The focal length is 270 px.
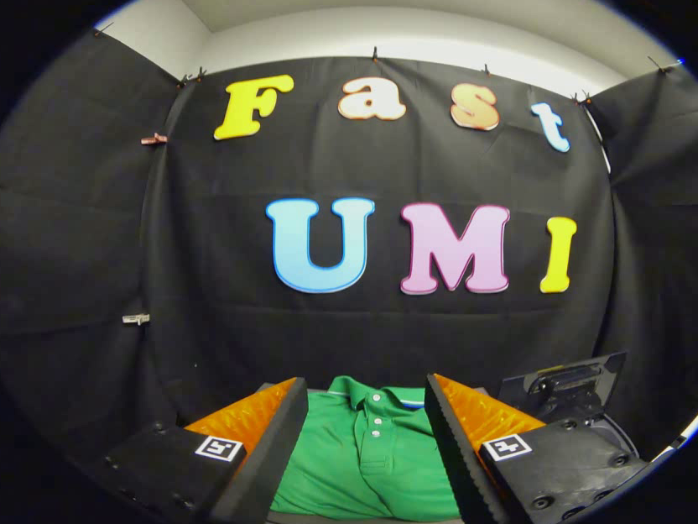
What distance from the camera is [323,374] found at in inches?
32.96

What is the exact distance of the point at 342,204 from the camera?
32.22 inches

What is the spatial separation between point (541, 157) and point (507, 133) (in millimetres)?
177

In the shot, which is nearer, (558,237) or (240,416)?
(240,416)

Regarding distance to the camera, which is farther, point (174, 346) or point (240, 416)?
point (174, 346)

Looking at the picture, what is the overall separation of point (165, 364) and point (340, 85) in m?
1.342

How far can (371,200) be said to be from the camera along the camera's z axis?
2.683 ft

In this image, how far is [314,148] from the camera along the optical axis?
80.7 cm

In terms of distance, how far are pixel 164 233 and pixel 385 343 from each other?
2.888 feet

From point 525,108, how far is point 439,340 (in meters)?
1.116

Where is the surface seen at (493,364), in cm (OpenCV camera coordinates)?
(51.1, 42.0, 82.2)

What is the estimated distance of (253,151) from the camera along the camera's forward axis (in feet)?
2.649

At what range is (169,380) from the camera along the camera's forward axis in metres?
0.807

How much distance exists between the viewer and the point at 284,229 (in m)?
0.821

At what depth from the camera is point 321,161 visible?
2.657ft

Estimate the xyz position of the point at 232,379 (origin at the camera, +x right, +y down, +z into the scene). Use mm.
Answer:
(-428, 482, 845)

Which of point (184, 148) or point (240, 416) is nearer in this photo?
point (240, 416)

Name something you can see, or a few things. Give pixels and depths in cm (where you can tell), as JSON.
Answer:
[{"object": "dark raised lid", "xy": [565, 384]}, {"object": "black cloth wall", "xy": [372, 330], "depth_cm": 83.2}]
